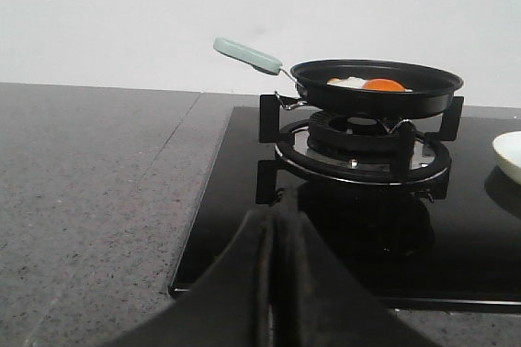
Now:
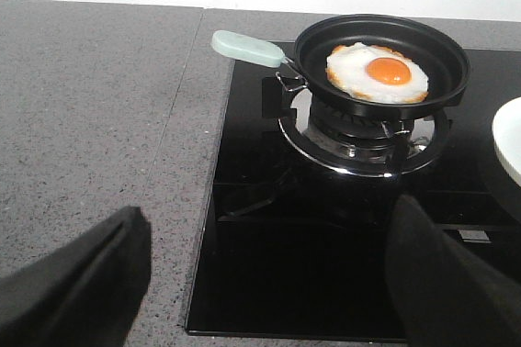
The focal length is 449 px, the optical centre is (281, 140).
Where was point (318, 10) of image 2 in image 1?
hidden
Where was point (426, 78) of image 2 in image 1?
hidden
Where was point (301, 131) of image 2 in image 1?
[300, 152]
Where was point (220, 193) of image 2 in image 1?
[215, 195]
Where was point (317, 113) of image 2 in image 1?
[315, 135]
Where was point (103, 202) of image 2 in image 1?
[83, 200]
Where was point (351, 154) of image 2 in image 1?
[352, 166]
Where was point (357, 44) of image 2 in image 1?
[351, 77]
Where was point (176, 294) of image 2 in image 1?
[160, 267]
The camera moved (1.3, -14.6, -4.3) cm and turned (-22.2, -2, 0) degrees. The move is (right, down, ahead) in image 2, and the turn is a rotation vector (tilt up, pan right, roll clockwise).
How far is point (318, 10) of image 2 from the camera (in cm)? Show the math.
In image 1: hidden, so can't triangulate
Estimated depth ≈ 69.4 cm
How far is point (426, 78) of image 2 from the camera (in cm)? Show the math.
In image 1: hidden, so can't triangulate
Estimated depth ≈ 42.9 cm
